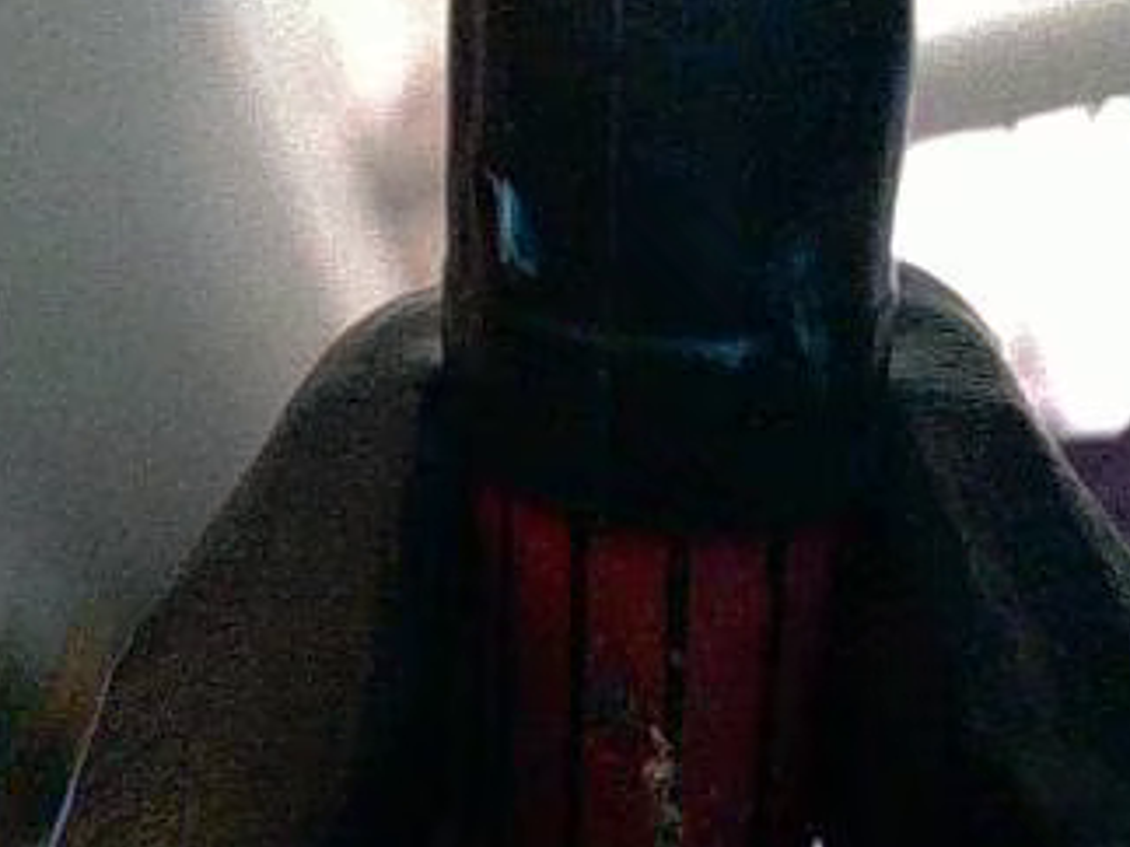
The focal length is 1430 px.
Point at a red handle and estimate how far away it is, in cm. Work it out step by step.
Pixel: (648, 831)
Opposite edges: (491, 798), (809, 806)
Apparent span = √((809 - 491)² + (806 - 798)²) = 318 px
Actual span ≈ 1.6 cm
Depth = focal length × actual span / apparent span = 1430 × 1.6 / 318 = 7.2 cm
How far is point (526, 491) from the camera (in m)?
0.07
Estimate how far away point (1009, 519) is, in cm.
6.4
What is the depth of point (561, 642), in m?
0.07
